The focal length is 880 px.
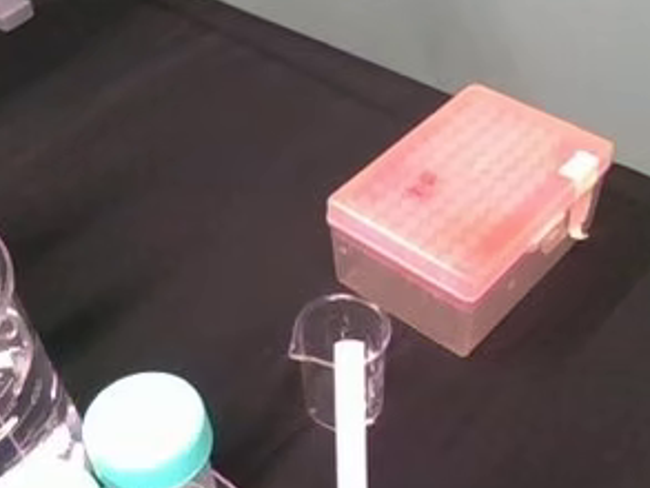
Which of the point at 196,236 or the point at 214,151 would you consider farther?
the point at 214,151

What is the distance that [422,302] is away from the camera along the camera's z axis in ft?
1.290

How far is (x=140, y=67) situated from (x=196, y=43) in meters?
0.042

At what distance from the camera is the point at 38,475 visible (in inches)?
8.96

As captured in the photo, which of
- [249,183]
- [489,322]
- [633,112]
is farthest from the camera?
[633,112]

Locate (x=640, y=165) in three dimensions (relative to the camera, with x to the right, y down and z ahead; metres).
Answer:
(0.297, -0.074, 0.825)

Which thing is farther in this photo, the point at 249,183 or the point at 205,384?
the point at 249,183

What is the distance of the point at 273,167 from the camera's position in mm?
502

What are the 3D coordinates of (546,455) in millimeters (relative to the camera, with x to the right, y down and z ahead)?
(93, 89, 360)

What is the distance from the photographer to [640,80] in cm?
77.3

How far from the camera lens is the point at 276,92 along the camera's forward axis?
1.812 ft

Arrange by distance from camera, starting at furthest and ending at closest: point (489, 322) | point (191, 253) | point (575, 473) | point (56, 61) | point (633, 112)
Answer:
point (633, 112), point (56, 61), point (191, 253), point (489, 322), point (575, 473)

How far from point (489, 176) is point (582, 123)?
0.477m

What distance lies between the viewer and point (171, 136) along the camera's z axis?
52.8 centimetres

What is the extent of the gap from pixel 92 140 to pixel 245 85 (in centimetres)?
10.1

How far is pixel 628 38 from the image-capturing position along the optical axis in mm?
755

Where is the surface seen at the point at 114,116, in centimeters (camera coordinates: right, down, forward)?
(-12.9, -7.8, 54.5)

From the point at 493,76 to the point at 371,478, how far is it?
1.978 feet

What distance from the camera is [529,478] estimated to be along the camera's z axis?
35.3 centimetres

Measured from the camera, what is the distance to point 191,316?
428 millimetres

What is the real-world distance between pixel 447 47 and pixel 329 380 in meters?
0.618

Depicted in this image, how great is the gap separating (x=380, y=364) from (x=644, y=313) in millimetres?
141

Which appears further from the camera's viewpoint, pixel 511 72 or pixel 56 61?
pixel 511 72
